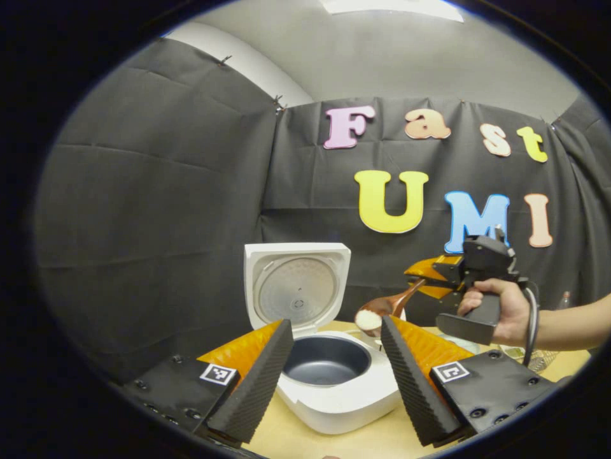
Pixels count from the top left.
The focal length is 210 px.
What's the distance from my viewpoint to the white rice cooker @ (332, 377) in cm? 42.7
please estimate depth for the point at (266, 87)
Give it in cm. 169.8
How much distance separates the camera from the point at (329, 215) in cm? 99.7
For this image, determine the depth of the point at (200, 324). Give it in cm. 77.1
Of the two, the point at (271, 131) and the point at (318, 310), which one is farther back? point at (271, 131)
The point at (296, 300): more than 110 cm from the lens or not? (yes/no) no
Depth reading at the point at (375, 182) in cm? 91.3
